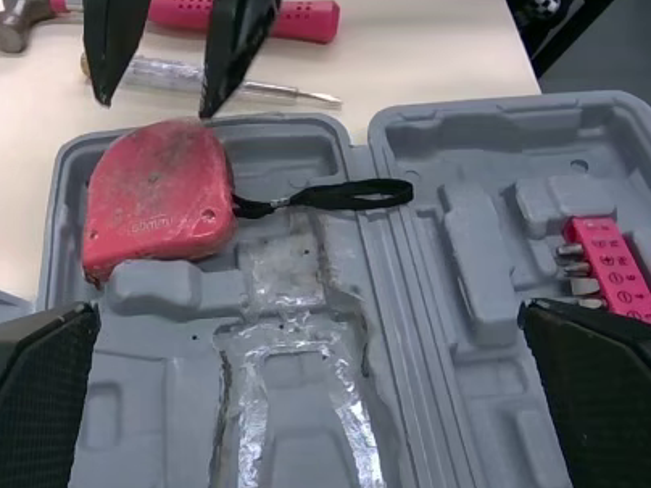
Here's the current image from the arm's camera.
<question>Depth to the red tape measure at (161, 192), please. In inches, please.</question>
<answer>About 10 in.</answer>
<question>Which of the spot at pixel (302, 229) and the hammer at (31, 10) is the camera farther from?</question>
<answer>The hammer at (31, 10).</answer>
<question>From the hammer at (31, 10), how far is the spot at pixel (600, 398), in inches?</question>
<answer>About 14 in.</answer>
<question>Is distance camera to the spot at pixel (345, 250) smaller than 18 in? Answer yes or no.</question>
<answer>Yes.</answer>
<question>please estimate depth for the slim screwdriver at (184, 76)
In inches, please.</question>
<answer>About 12 in.</answer>
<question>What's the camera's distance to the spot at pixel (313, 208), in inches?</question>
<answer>About 10 in.</answer>
